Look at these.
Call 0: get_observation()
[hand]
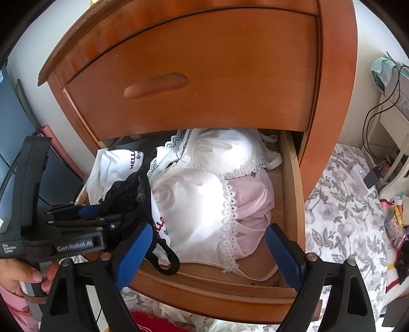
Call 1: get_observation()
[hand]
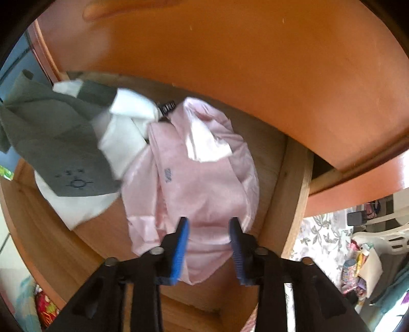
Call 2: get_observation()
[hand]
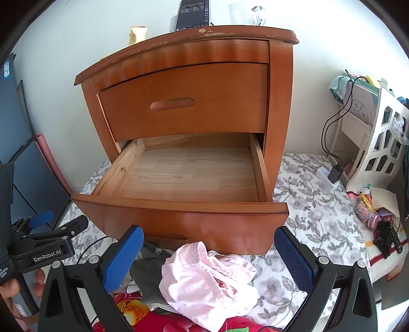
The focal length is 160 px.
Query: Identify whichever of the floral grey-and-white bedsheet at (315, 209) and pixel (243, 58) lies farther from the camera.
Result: the floral grey-and-white bedsheet at (315, 209)
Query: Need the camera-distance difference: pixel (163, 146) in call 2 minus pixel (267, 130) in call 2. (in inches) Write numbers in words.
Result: eight inches
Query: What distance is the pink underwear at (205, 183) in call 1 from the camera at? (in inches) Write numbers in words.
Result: six inches
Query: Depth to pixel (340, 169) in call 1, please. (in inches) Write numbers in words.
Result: four inches
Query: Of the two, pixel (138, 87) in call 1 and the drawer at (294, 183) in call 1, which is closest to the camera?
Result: the drawer at (294, 183) in call 1
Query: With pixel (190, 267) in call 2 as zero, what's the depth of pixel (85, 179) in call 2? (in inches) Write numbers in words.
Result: thirty-seven inches
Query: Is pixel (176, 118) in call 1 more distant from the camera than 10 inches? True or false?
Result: false
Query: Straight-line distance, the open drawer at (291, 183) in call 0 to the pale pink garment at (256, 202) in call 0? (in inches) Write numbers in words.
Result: two inches
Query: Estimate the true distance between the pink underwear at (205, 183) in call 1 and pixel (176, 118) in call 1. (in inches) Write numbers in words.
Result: three inches
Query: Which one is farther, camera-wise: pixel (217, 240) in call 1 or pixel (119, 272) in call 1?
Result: pixel (217, 240) in call 1
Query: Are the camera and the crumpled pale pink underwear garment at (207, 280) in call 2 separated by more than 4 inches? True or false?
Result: true
